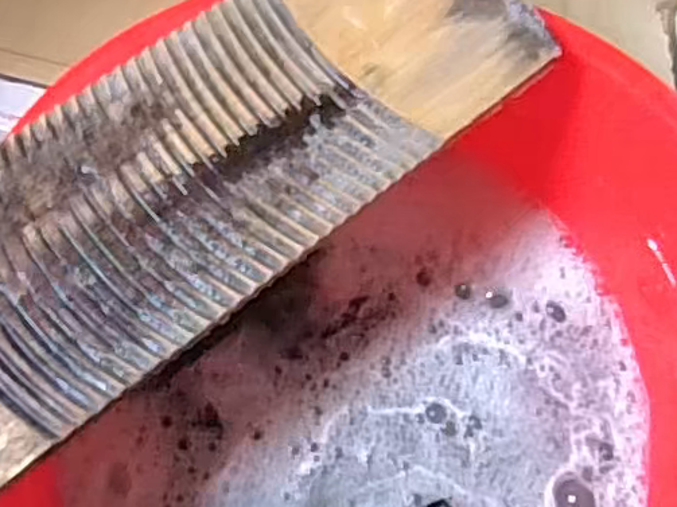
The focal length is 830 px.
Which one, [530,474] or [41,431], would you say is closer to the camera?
[41,431]

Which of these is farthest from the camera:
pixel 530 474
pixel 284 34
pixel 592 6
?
pixel 592 6

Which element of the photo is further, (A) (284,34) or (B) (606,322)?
(B) (606,322)

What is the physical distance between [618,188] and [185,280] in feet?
1.255

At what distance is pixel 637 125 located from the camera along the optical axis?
0.675 metres

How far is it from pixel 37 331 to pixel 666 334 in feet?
1.669

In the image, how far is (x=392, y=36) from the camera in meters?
0.609

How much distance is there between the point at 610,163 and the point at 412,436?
27.5cm

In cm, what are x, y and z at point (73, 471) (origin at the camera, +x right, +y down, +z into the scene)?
(-20.2, 16.5, 63.2)

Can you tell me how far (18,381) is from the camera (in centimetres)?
49.2

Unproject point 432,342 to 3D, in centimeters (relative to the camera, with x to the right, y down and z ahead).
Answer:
(7.7, 7.3, 72.2)

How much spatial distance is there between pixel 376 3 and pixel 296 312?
25.8 centimetres

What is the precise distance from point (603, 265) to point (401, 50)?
1.023ft

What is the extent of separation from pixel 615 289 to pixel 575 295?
56 mm

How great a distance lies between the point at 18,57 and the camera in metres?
0.802

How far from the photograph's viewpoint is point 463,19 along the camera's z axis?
623 millimetres

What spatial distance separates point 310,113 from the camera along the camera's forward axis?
58.4cm

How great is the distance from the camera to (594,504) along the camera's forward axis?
69.3cm

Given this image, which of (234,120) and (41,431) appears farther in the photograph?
(234,120)

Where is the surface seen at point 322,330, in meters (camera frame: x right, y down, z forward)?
(-0.015, 0.063, 0.702)

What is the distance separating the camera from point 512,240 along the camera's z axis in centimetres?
76.0

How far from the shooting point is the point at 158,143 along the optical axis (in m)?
0.562

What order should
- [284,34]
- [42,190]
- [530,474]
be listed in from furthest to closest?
1. [530,474]
2. [284,34]
3. [42,190]
